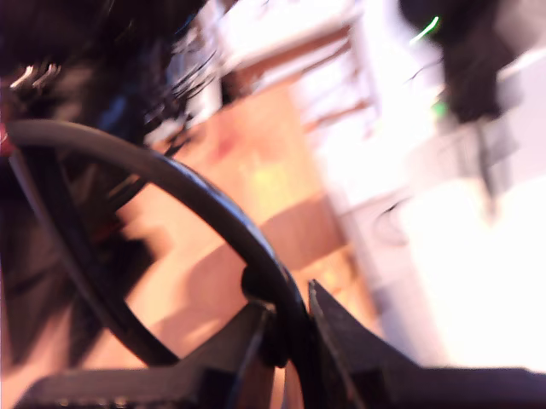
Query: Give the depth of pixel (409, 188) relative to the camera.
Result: Around 0.365 m
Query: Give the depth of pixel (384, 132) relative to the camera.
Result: Around 0.418 m
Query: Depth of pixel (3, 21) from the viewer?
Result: Around 0.203 m
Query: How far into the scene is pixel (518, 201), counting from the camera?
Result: Around 0.317 m
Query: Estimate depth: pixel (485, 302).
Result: Around 0.279 m
